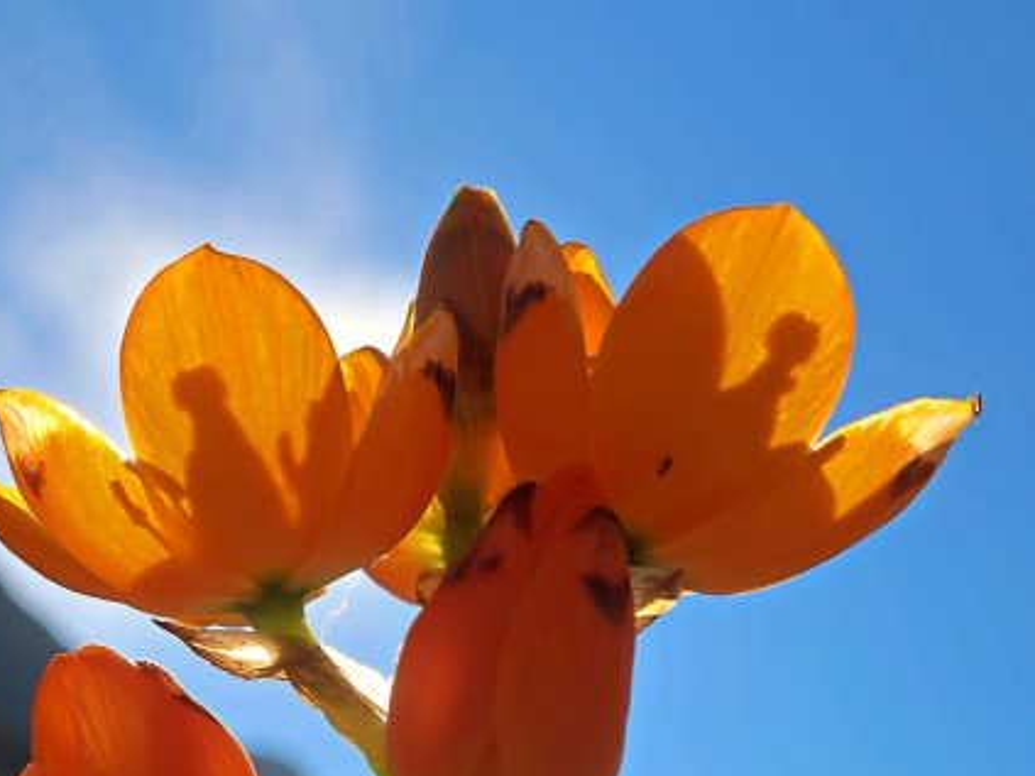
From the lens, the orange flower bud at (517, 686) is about 11.5 cm away.
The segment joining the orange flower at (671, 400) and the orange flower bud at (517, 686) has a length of 1.7 cm.
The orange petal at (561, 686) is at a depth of 11.5 cm.
